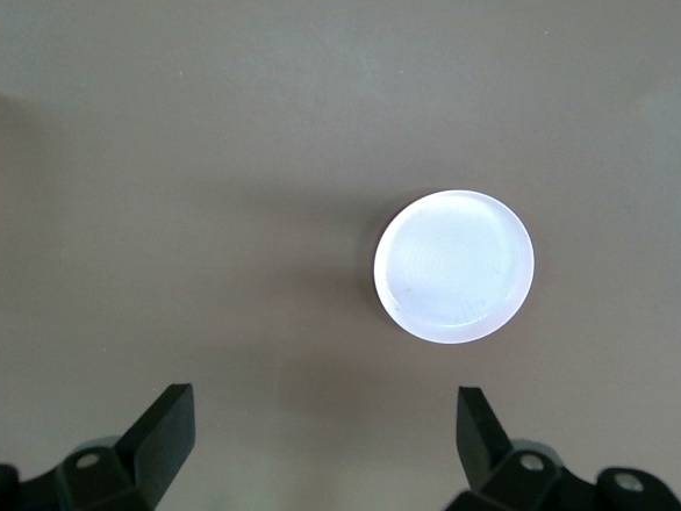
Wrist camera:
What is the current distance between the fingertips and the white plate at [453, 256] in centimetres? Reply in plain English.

Around 39.3 centimeters, I'd say.

